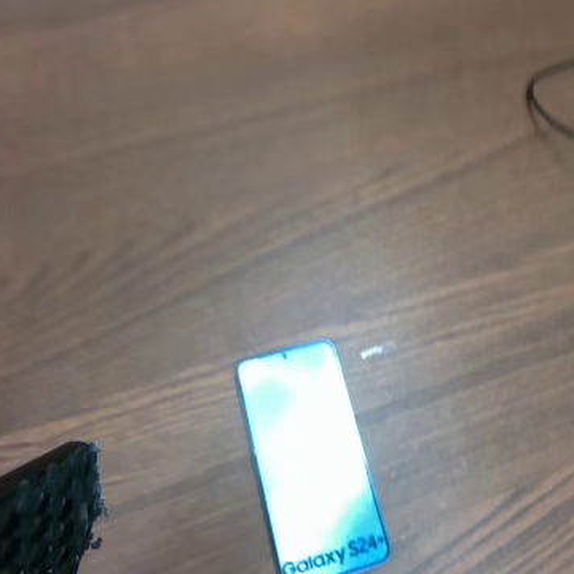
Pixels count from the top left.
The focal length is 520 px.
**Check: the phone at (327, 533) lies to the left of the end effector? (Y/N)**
Y

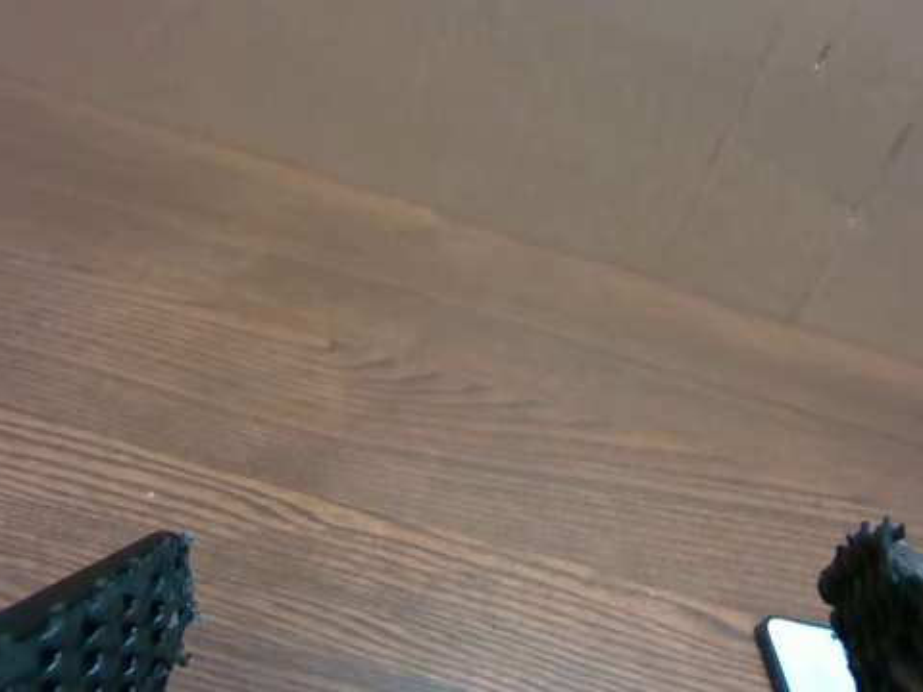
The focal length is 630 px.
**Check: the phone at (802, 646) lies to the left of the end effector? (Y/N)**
N

